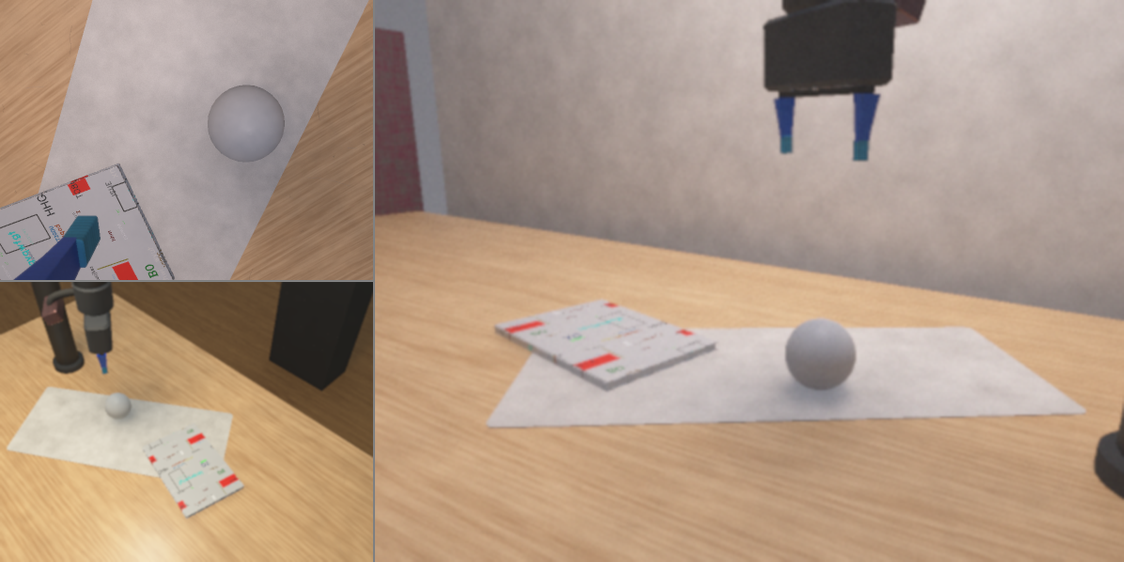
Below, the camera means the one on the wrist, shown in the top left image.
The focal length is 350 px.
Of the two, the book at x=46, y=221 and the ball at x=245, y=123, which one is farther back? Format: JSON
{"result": "book"}
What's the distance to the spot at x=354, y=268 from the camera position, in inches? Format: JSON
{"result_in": 14.6}
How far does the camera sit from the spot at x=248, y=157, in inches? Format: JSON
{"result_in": 11.1}
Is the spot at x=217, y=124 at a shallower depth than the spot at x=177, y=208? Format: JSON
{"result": true}
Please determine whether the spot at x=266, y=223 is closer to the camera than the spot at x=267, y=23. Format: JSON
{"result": false}
